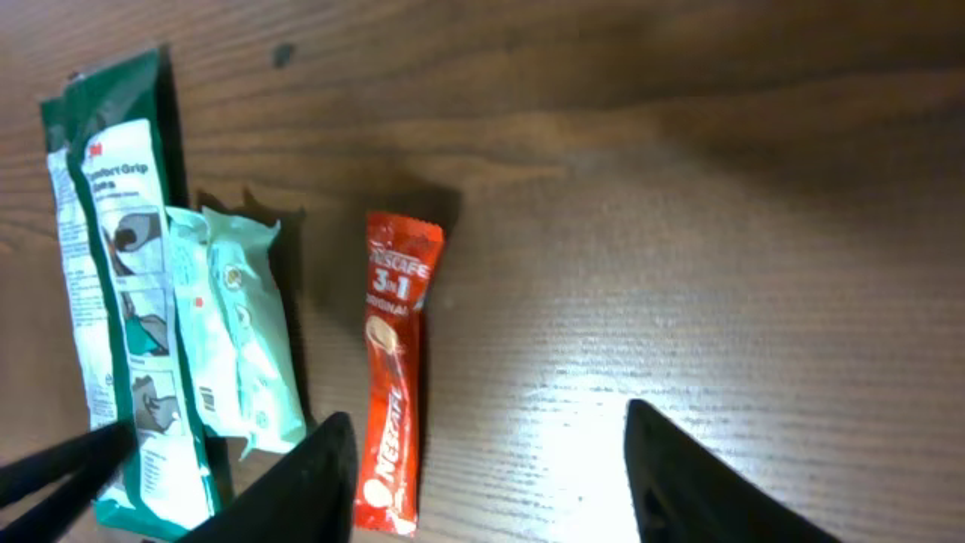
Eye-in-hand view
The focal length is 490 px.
### Suppose the picture is spun 180°: on which side of the pale green packet seen at (226, 291) does the package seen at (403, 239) land, right or left?
left

### A tight bounding box around the pale green packet seen at (226, 291) must grow to also include the package. Which side edge has to be pushed outward, the left or right one?
right

